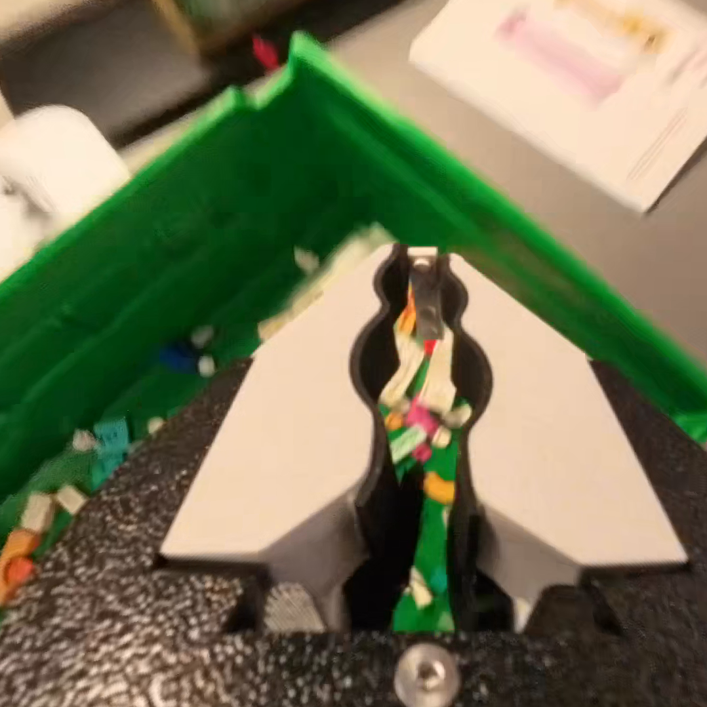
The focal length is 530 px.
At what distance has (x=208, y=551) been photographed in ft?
0.228

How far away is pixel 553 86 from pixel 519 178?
0.061m

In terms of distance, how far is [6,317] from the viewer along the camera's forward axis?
21.0 cm

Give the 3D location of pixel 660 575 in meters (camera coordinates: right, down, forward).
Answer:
(0.037, 0.026, 0.061)

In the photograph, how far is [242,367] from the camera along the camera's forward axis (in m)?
0.098

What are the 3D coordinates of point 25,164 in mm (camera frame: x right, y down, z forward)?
(-187, -114, 329)

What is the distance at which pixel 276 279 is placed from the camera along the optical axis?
0.964 ft

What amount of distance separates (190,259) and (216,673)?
0.219m

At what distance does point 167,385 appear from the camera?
291mm

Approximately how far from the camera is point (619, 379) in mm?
87

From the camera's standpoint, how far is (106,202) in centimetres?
20.2

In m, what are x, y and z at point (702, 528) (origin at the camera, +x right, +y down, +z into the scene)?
(0.045, 0.022, 0.064)

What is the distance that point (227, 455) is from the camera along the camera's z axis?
0.081 metres

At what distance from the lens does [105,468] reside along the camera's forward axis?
0.938ft
